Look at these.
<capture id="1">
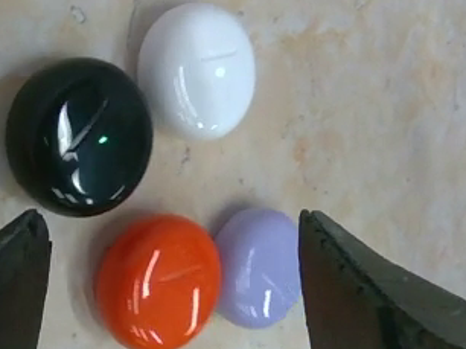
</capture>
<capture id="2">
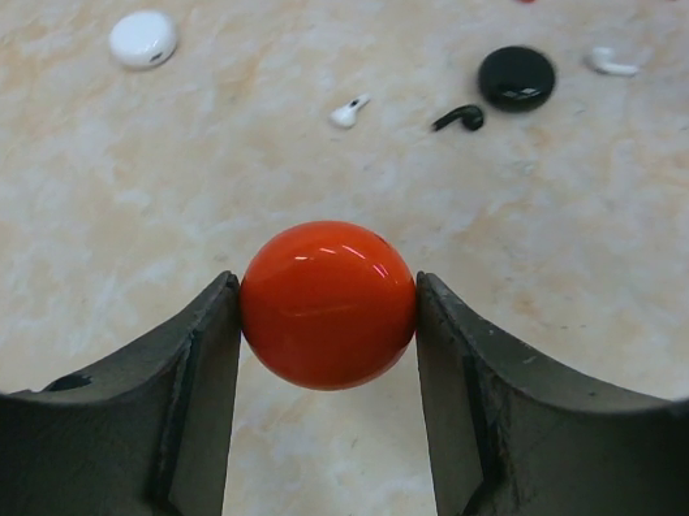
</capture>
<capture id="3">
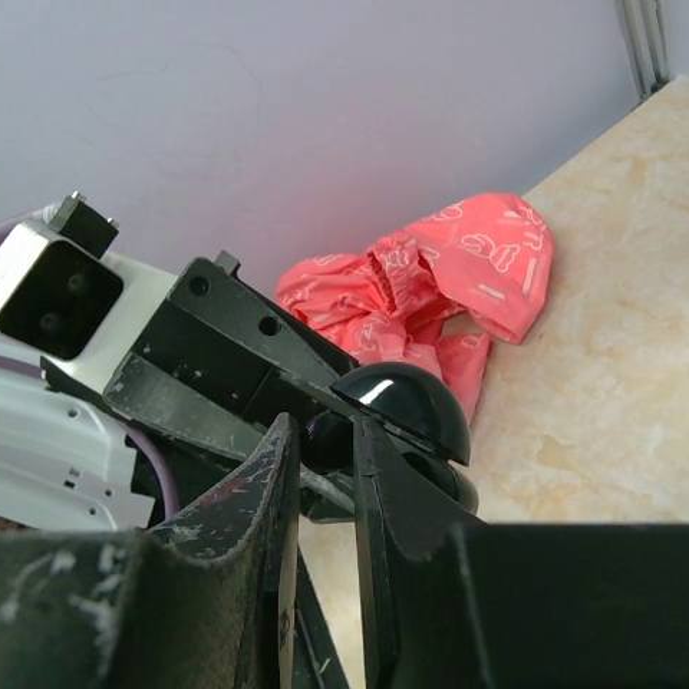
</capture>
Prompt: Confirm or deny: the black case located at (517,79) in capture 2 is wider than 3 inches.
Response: no

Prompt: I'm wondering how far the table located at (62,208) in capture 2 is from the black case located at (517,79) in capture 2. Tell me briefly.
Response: Estimated: 11.8 inches.

